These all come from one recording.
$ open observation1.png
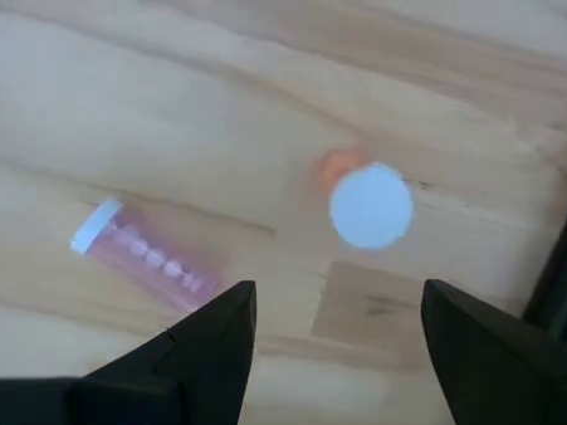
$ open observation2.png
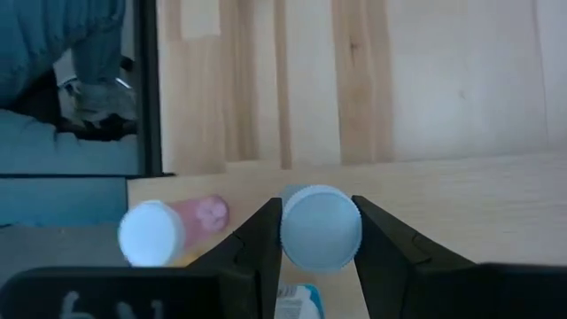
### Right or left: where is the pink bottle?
left

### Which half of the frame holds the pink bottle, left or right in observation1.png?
left

